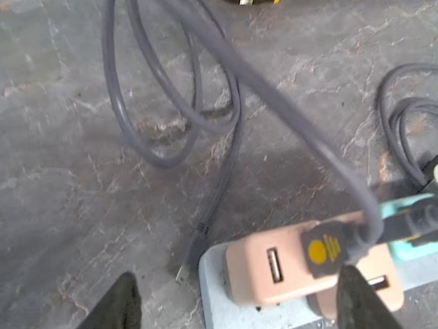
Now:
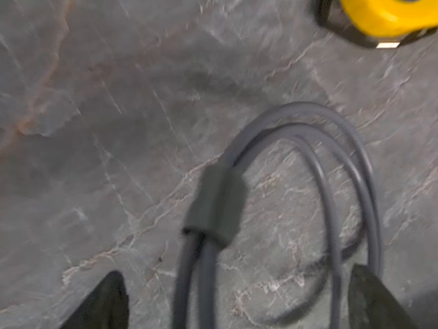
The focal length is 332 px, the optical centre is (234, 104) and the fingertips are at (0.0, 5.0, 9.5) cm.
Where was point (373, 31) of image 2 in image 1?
out of view
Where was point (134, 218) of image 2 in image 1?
[66, 67]
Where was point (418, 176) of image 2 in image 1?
[272, 81]
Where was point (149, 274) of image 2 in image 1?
[69, 102]
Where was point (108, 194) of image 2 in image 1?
[50, 51]
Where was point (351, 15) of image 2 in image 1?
out of view
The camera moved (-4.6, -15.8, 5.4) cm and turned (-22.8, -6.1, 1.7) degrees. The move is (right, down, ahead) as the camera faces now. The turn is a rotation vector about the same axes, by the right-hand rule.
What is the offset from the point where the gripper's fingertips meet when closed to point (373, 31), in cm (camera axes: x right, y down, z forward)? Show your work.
Same point in image 1: out of view, so can't triangulate
Depth ≈ 17.2 cm
Right of the camera ≈ 7.2 cm
Down from the camera ≈ -3.5 cm
From the fingertips = (right, down, depth) - fingertips = (7.2, -3.5, 17.2) - (0.0, 5.0, 9.5) = (7.2, -8.5, 7.7) cm
Between the fingers? no
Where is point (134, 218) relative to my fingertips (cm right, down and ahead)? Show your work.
Same point in image 1: (66, 67)
Lens distortion: small
Without the rotation = (66, 67) rotated by (22.8, 6.1, -1.7) degrees = (87, -70)
Shift in y = -70 - 218 = -288 px
Pixels from centre = -70 - 104 = -174 px
Depth = (focal length × move down - pixels from centre × move ahead) / shift = (332 × (-15.8) - (-174) × 5.4) / (-288) = (-5245.6 - (-939.6)) / (-288) = -4306 / (-288) = 15.0 cm
Right of the camera ≈ -4.5 cm
Down from the camera ≈ 4.9 cm
From the fingertips = (right, down, depth) - fingertips = (-4.5, 4.9, 15.0) - (0.0, 5.0, 9.5) = (-4.5, -0.1, 5.5) cm
Between the fingers? no
